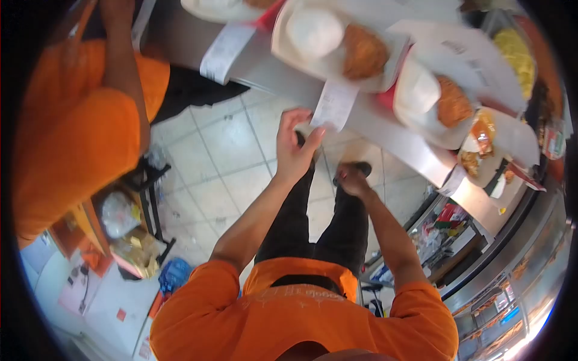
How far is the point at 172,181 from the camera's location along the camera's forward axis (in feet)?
4.58

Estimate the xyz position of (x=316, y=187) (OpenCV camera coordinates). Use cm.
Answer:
(14.8, 4.5, 133.6)

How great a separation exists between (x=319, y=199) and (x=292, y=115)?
112.1 centimetres

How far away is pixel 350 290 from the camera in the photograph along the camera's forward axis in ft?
1.57

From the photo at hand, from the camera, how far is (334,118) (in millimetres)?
300

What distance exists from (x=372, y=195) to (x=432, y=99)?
320 millimetres

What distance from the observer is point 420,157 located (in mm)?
315

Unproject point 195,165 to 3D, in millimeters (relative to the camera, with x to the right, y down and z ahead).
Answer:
(-784, -126, 1296)

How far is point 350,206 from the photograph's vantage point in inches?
27.35

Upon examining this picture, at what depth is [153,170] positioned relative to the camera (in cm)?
122.6

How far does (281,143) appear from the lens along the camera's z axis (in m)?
0.32

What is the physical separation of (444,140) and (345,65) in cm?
25.5

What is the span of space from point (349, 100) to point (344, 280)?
0.48 meters

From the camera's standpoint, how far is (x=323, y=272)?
1.596 ft

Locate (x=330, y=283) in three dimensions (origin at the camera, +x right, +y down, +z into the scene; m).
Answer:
(0.090, 0.266, 0.424)

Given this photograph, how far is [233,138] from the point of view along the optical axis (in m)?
1.18

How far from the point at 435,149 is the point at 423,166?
4.8cm
